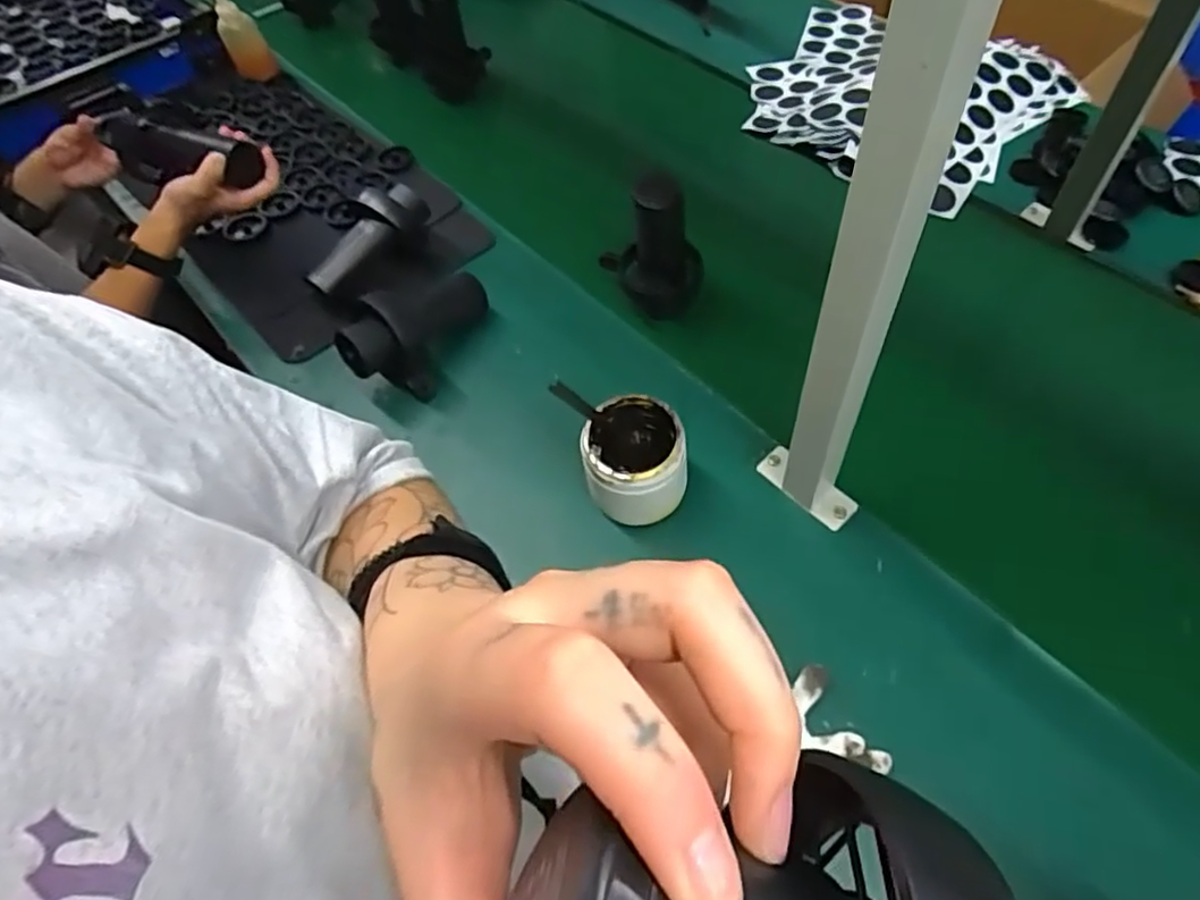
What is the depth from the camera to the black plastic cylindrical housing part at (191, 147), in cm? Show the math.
Opposite edges: (97, 133), (265, 173)
True span across the line of sight ~ 20.0 cm
Span in the image = sqrt((265 - 97)**2 + (173 - 133)**2) = 173 px
Focal length ~ 700 px
Distance = focal length * true span / span in the image = 700 * 20.0 / 173 = 80.9 cm
